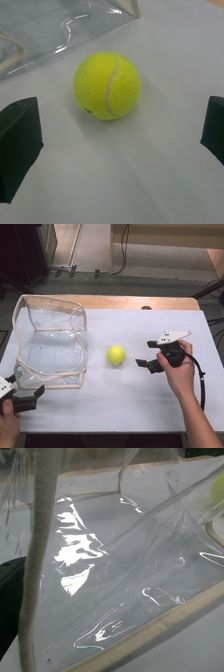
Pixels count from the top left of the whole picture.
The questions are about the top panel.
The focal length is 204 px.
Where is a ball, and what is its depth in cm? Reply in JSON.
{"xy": [106, 84], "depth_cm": 17.7}
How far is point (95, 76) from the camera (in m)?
0.179
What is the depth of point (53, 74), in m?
0.265
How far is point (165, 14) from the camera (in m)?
0.321
